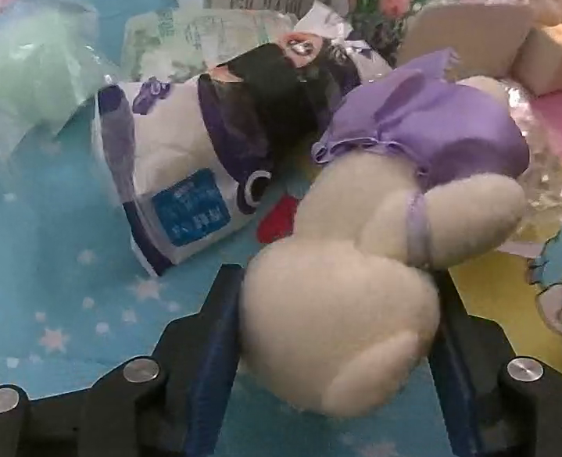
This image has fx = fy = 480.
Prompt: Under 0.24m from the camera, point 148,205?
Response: yes

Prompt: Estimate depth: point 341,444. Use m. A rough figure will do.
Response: 0.13m

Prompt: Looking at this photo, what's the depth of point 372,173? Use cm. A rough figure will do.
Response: 11cm

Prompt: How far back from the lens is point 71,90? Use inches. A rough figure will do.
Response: 6in

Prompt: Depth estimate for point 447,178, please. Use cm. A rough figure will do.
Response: 11cm

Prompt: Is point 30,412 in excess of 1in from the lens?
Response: yes

